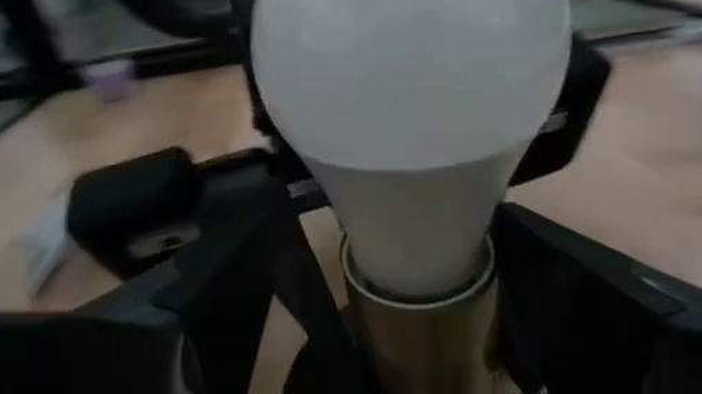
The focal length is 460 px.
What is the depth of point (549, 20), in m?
0.07
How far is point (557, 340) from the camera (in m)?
0.08
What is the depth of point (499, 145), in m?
0.07
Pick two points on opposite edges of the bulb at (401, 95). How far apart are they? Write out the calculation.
Actual size ~ 4.8 cm
Edges: (262, 95), (556, 95)
Apparent size = 556 - 262 = 294 px
